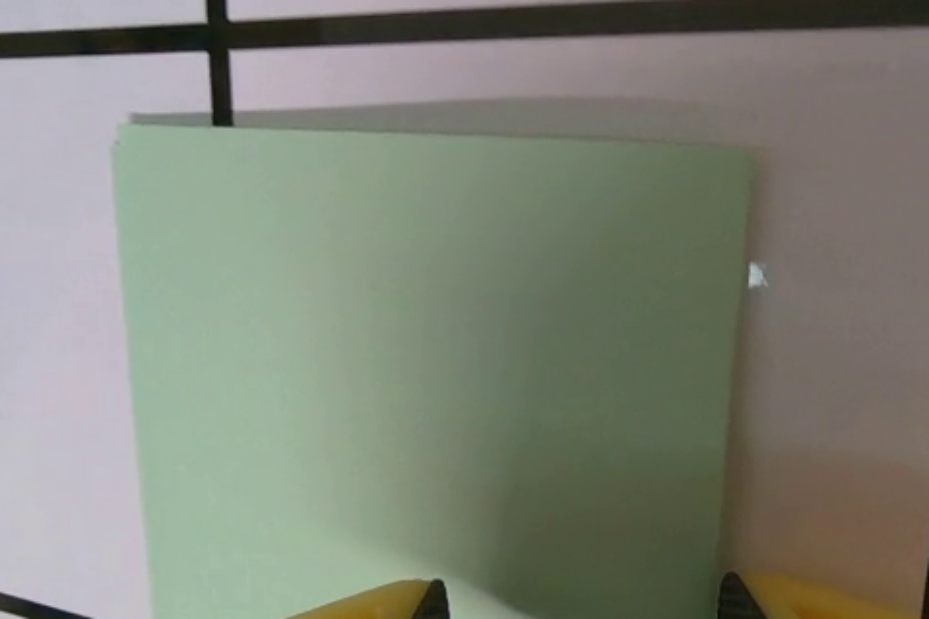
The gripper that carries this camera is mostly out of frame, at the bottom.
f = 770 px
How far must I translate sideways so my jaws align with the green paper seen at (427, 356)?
left 2.1 cm

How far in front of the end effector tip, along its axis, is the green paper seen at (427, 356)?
approx. 2.4 cm

